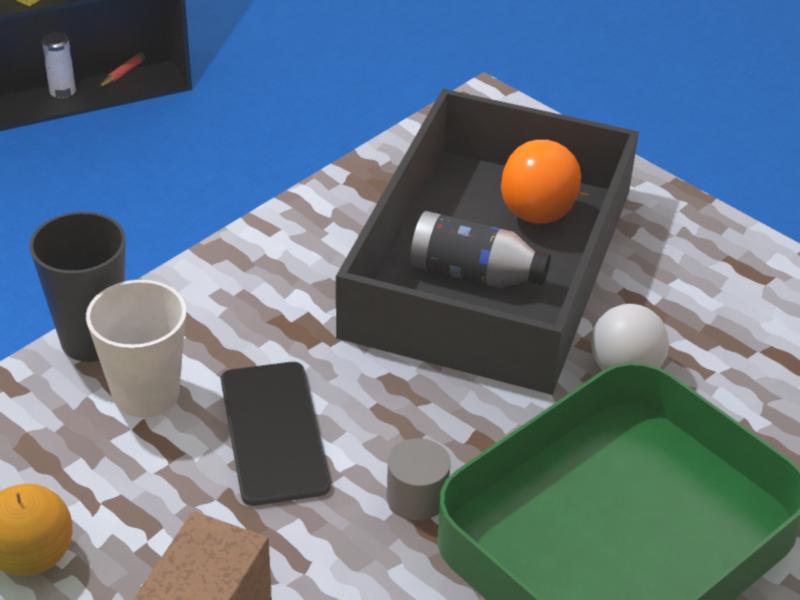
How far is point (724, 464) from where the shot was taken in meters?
1.267

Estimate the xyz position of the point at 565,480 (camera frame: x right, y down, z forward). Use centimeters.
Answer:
(13.5, 14.7, 124.9)

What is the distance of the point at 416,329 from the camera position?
1327 millimetres

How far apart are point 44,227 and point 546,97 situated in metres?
2.104

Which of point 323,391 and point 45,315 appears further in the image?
point 45,315

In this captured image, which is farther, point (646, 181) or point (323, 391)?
point (646, 181)

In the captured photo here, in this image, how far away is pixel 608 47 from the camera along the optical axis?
342.2 cm

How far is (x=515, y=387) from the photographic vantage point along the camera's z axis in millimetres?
1330

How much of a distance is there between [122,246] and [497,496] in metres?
0.373

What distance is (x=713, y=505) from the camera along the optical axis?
123.4 cm

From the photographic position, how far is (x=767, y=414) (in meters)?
1.314

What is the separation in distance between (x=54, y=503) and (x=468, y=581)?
1.044 ft

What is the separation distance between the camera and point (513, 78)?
3322mm

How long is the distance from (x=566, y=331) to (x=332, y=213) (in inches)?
11.91

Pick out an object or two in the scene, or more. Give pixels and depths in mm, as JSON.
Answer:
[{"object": "ball", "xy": [629, 337], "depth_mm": 1294}]

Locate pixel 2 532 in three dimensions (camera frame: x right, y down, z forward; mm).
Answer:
(-292, 171, 1127)

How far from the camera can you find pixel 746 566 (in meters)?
1.146

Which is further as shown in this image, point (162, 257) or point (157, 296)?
point (162, 257)
